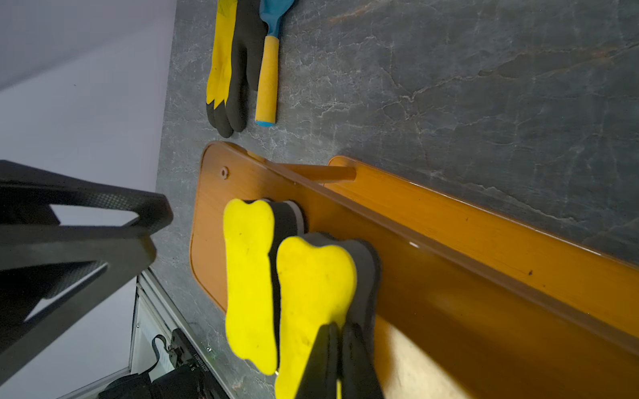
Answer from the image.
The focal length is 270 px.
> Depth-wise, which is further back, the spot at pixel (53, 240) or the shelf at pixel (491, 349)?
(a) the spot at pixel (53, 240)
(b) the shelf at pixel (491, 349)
(a)
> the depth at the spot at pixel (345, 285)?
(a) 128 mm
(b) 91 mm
(b)
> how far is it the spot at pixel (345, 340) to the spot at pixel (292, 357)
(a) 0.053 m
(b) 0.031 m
(b)
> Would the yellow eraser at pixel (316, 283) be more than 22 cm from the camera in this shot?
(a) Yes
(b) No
(b)
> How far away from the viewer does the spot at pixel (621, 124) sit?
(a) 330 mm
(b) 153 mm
(b)
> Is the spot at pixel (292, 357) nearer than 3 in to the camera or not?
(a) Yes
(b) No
(b)
